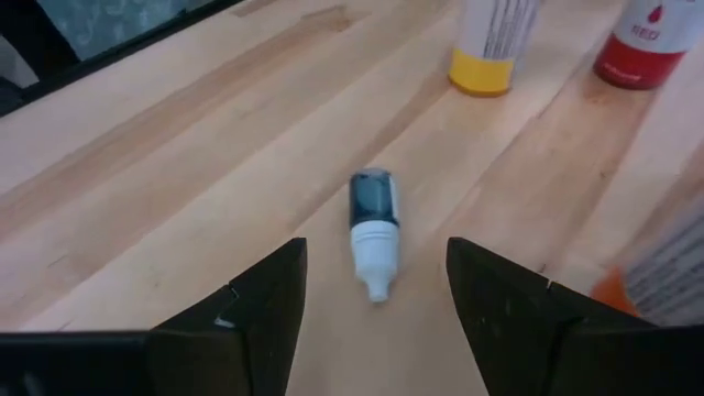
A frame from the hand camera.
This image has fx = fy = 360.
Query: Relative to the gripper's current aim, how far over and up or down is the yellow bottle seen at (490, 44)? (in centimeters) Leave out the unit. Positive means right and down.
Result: 5.6, -6.4
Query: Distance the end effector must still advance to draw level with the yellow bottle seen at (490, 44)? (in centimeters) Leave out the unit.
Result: 8.8
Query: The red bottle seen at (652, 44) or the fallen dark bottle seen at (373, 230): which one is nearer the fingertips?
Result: fallen dark bottle
